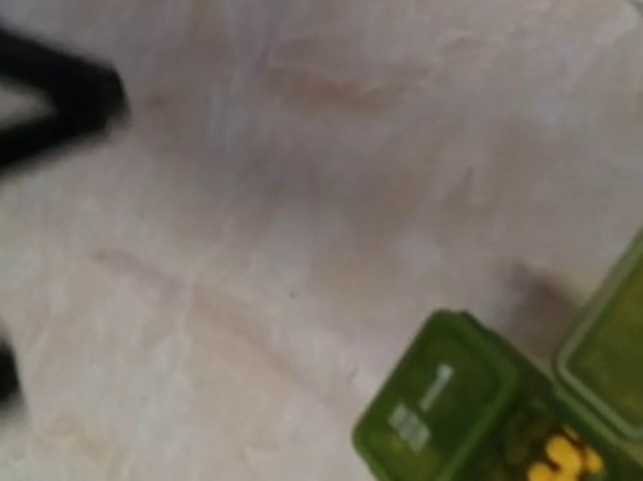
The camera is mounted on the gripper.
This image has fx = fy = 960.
Prompt: If I drew a straight line from point (529,53) to point (553,265), how long would it be in inches? Just the number.
Response: 2.5

Prompt: Which one is closer to the lens, point (553,265) or point (230,250), in this image?
Response: point (553,265)

Prompt: Identify whichever of point (136,470) and point (529,53) lies farther from the camera.
Response: point (136,470)

